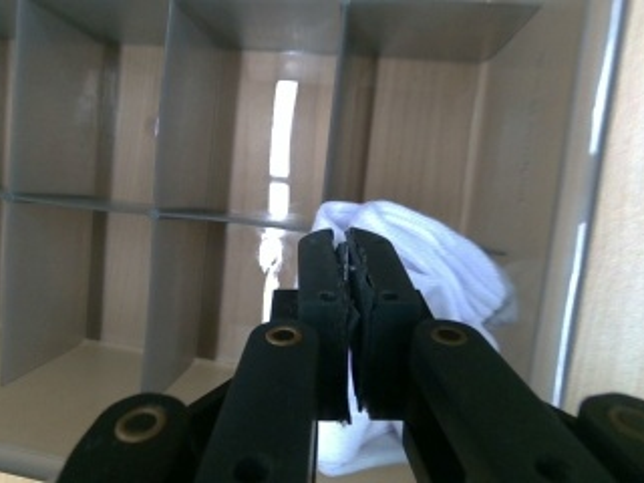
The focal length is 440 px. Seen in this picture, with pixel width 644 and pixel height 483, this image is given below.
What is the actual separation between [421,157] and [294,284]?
3.01 inches

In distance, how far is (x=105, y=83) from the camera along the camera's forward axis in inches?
7.67

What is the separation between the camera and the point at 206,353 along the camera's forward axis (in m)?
0.202

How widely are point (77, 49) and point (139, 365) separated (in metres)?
0.140

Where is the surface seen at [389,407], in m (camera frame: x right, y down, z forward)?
(0.012, 0.031, 0.081)

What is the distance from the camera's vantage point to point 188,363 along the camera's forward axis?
7.63 inches

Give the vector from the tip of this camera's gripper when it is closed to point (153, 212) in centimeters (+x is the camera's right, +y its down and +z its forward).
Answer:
(-6.1, -1.8, 3.4)

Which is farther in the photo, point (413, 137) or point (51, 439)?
point (413, 137)

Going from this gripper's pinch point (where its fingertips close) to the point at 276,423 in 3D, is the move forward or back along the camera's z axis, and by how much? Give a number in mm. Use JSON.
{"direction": "back", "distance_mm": 61}

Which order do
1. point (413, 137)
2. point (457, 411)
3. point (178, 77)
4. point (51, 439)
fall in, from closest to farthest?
point (457, 411)
point (51, 439)
point (178, 77)
point (413, 137)

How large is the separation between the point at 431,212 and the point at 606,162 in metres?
0.070

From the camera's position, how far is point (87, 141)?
0.630 ft

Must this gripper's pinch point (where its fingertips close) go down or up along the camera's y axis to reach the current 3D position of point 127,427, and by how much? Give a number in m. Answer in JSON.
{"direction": "down", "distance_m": 0.017}

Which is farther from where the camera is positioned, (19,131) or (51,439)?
(19,131)

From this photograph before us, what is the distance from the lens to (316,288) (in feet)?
0.267

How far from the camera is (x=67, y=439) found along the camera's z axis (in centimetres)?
13.5

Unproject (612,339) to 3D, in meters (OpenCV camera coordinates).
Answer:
(0.118, 0.040, 0.184)

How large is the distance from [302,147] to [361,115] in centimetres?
2.8

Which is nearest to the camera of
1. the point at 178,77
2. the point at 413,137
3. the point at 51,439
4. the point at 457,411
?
the point at 457,411

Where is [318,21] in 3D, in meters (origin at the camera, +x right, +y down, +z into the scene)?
(-0.001, -0.079, 0.156)

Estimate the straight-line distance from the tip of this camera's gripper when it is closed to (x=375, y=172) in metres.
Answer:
0.084

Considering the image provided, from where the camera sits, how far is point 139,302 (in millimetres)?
203

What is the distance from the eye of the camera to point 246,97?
190 millimetres

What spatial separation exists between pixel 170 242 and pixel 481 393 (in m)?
0.129

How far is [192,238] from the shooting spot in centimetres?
18.1

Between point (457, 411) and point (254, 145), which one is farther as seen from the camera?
point (254, 145)

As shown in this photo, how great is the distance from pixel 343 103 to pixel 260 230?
64mm
